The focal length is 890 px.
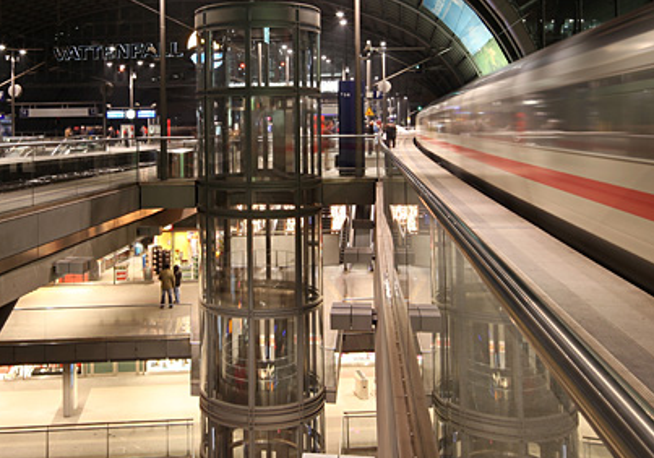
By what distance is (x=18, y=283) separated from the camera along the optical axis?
42.6ft

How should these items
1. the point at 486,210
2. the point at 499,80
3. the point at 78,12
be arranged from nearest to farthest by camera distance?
the point at 486,210 < the point at 499,80 < the point at 78,12

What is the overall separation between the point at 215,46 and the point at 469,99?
15.0 ft

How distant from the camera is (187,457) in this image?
2041 cm

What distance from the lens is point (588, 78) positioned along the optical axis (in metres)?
6.86

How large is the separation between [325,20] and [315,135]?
4794 cm

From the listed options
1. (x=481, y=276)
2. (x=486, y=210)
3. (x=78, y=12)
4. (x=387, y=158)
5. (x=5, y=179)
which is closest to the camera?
(x=481, y=276)

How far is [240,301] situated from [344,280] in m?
4.30

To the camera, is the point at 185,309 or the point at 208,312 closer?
the point at 208,312

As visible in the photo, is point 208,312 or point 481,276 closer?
point 481,276

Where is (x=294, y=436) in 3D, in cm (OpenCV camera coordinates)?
(-49, 308, 1298)

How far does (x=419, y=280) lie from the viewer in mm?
7005

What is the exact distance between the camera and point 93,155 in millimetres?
19319

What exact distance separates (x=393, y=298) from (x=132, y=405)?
19.2m

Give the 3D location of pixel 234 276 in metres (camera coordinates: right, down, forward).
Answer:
(-1.42, 0.74, 13.48)

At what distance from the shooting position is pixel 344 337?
41.7 ft

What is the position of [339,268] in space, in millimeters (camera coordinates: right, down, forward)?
(257, 873, 19134)

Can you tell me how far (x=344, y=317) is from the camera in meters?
10.0

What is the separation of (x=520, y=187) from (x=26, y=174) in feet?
29.2

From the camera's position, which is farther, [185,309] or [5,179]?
[185,309]

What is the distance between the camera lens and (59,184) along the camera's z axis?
660 inches

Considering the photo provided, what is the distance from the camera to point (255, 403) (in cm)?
1267

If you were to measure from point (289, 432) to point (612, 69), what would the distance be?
8.26 metres
